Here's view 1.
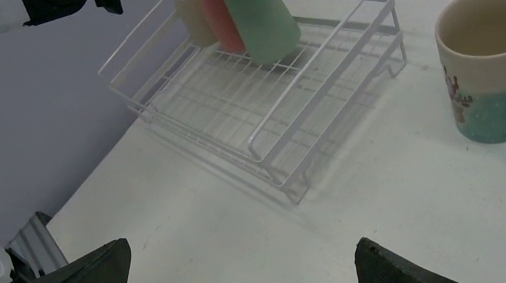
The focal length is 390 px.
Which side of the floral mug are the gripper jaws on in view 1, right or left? left
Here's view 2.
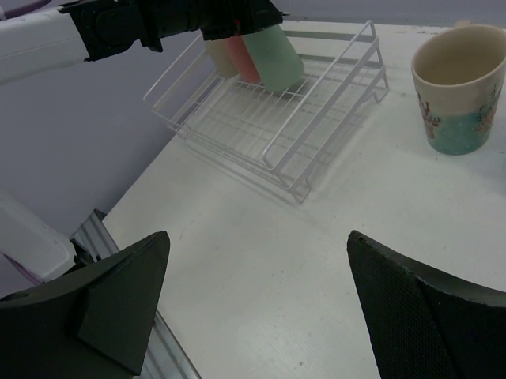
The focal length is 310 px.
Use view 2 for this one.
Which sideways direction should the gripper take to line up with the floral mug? right
